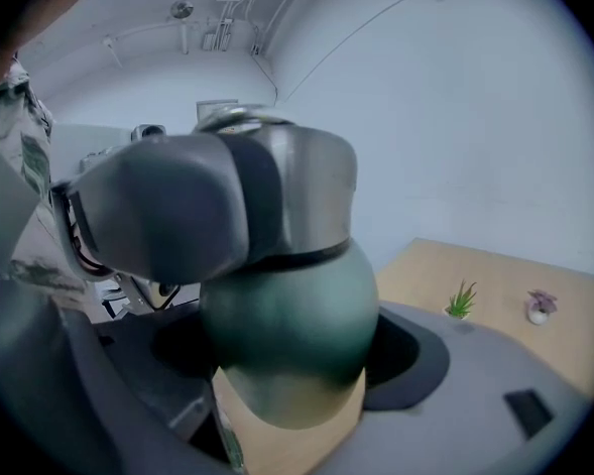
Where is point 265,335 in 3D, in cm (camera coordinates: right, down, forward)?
(-1.8, 5.7, 8.0)

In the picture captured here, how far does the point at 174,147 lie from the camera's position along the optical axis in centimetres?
6.9

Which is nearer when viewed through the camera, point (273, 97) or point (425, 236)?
point (425, 236)

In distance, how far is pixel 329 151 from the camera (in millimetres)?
77

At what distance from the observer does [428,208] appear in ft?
2.170

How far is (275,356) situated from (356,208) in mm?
1161

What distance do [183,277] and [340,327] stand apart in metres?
0.093

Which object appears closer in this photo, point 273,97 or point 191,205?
point 191,205

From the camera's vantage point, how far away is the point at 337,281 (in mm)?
81

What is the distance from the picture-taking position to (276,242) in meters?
0.080

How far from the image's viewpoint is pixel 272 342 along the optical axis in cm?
8.0

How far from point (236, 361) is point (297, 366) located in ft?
0.135

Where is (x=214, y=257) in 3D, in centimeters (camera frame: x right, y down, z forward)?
(-4.6, 1.2, 7.8)

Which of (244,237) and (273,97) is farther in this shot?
(273,97)

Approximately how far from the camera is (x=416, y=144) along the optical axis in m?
0.599

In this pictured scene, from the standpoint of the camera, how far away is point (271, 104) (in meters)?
1.448

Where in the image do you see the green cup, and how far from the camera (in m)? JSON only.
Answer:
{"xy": [289, 306], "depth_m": 0.080}

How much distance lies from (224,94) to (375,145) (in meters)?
1.707
